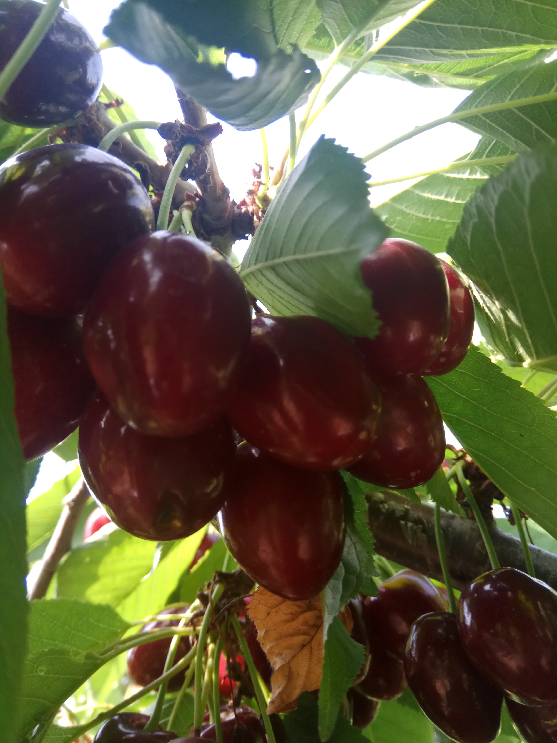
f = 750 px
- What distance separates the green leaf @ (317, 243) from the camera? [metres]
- 0.104 m
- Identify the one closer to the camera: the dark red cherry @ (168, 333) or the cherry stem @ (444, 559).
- the dark red cherry
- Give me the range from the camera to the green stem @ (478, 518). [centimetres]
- 17.1 cm
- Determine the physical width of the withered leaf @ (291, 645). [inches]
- 0.9 in
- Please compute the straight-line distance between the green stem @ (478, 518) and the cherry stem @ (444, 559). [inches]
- 0.5 in
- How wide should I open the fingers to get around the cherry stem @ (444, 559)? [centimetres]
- 0.2 cm
